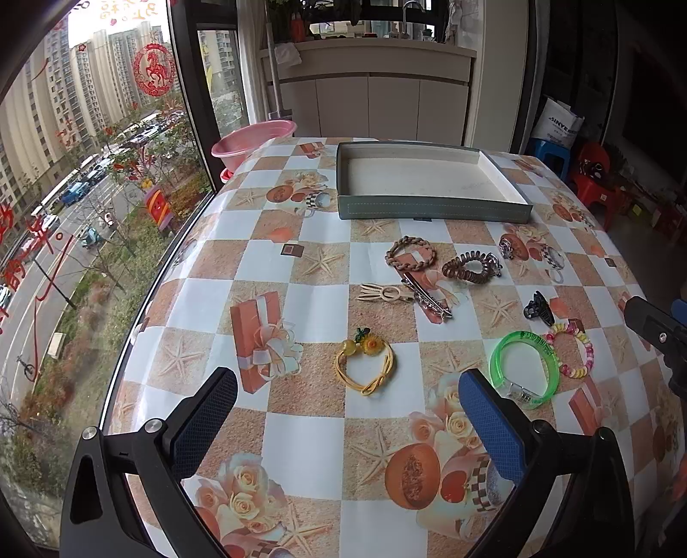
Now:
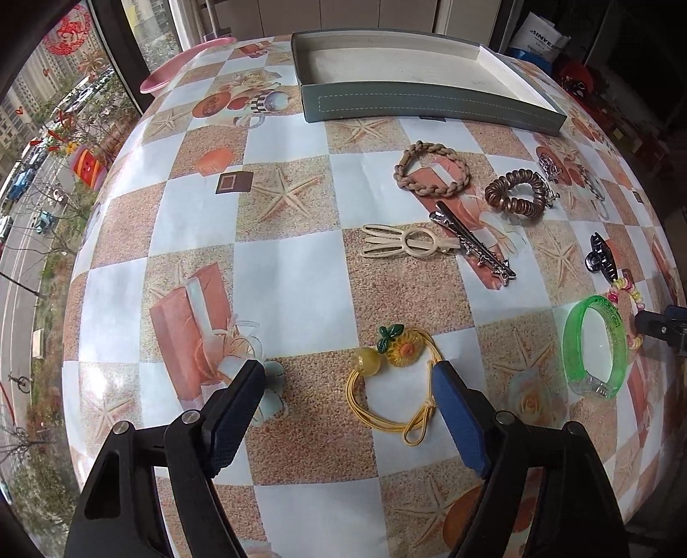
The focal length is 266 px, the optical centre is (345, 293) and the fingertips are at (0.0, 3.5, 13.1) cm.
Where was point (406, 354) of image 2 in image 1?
[371, 346]
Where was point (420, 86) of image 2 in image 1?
[416, 197]
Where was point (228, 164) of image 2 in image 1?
[289, 238]
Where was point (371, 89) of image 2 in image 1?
[381, 200]
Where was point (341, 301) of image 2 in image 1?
[341, 320]
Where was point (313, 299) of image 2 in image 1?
[326, 317]
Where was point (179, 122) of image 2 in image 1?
[257, 201]
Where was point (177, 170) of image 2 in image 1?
[256, 235]
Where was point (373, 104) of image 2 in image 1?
[382, 210]
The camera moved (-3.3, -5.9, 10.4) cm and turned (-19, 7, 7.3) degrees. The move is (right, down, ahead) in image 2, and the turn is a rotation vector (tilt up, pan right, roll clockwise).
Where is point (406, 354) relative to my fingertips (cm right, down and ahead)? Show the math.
Match in image 1: (371, 346)
Lens distortion: small
With the camera's turn undone = (371, 346) rotated by (19, -7, -7.3) degrees = (339, 255)
Parallax in y = 255 - 354 = -99 px
Pixels from centre = 255 - 293 = -38 px
Depth = (focal length × move down - pixels from centre × move ahead) / parallax = (266 × (-5.9) - (-38) × 10.4) / (-99) = (-1569.4 - (-395.2)) / (-99) = -1174.2 / (-99) = 11.9 cm
Right of the camera ≈ 2.9 cm
Down from the camera ≈ 2.8 cm
From the fingertips = (right, down, depth) - fingertips = (2.9, 2.8, 11.9) - (0.0, 3.5, 13.1) = (2.9, -0.7, -1.2) cm
Would the fingertips close on that exact spot? maybe
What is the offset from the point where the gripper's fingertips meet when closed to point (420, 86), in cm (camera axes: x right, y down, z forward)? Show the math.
Match in image 1: (416, 197)
Lens distortion: too large to triangulate
Depth by eye ≈ 15.7 cm
Right of the camera ≈ 6.0 cm
Down from the camera ≈ -16.6 cm
From the fingertips = (right, down, depth) - fingertips = (6.0, -16.6, 15.7) - (0.0, 3.5, 13.1) = (6.0, -20.1, 2.6) cm
Would the fingertips close on that exact spot? no
